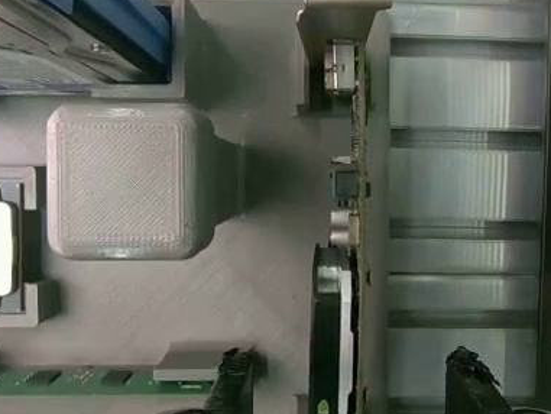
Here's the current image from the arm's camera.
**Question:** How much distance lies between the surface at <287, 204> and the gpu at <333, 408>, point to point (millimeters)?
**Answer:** About 97 mm

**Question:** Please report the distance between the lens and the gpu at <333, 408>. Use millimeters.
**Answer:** About 171 mm

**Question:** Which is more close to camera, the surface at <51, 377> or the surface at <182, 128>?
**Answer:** The surface at <182, 128>

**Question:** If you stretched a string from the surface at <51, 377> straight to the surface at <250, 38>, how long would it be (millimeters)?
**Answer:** About 162 mm

